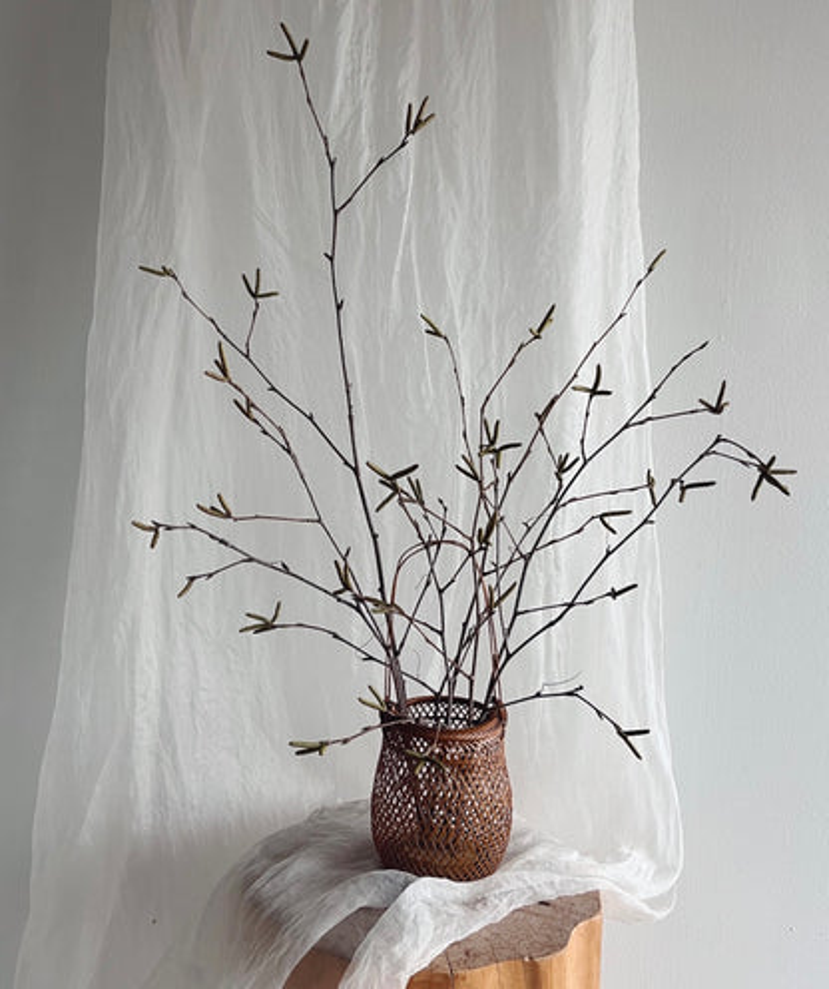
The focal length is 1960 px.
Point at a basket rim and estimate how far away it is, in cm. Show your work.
Pixel: (449, 732)
Opposite edges: (381, 718), (505, 724)
Size in the image = √((505 - 381)² + (724 - 718)²) = 124 px
Physical size ≈ 13.5 cm
Distance from the camera = focal length · physical size / size in the image = 1960 · 13.5 / 124 = 213.4 cm
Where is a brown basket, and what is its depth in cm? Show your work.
Pixel: (443, 794)
Opposite edges: (441, 698), (441, 876)
Size in the image = 876 - 698 = 178 px
Physical size ≈ 19.2 cm
Distance from the camera = focal length · physical size / size in the image = 1960 · 19.2 / 178 = 211.4 cm
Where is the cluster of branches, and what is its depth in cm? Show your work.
Pixel: (445, 541)
Opposite edges: (146, 266), (642, 732)
Size in the image = √((642 - 146)² + (732 - 266)²) = 681 px
Physical size ≈ 80.8 cm
Distance from the camera = focal length · physical size / size in the image = 1960 · 80.8 / 681 = 232.6 cm
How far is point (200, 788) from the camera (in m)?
2.378
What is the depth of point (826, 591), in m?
2.420
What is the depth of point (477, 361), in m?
2.333
